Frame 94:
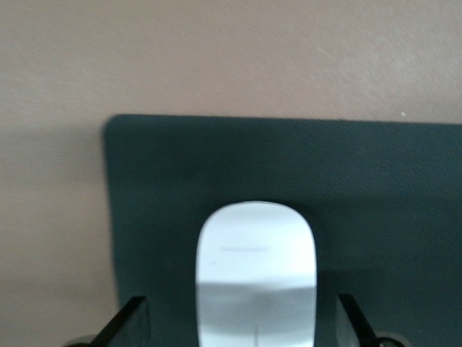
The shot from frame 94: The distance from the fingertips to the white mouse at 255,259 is 2.9 cm.
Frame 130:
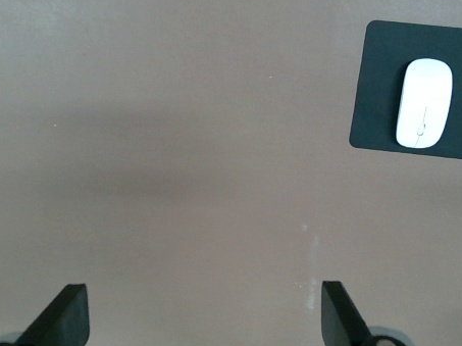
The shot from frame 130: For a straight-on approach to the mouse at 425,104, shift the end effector 24.5 cm right and 7.8 cm up.
